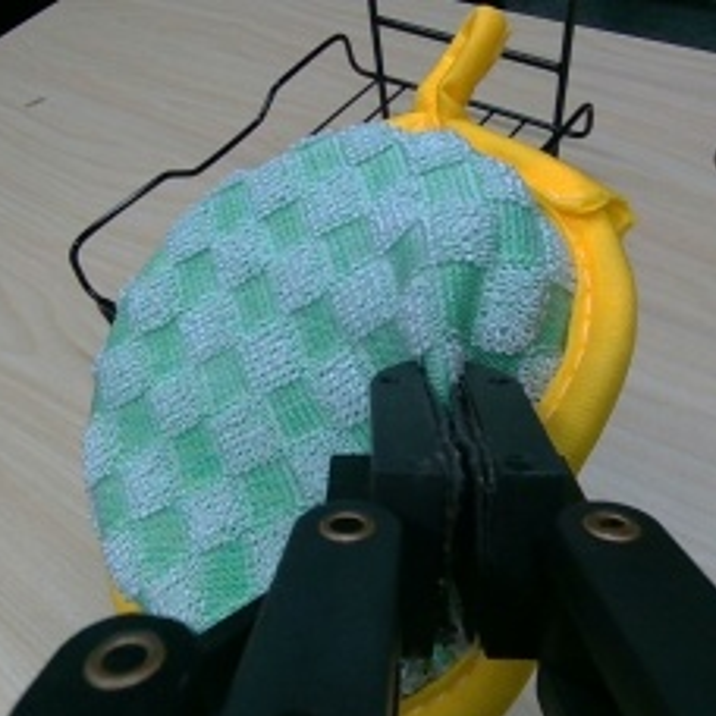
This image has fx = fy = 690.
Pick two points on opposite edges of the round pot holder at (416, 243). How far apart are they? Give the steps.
Actual size ≈ 12.5 cm
Opposite edges: (95, 518), (603, 188)
Size in pixels = √((603 - 95)² + (518 - 188)²) = 606 px
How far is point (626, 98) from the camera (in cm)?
38.3
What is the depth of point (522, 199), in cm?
11.4
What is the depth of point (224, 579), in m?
0.118
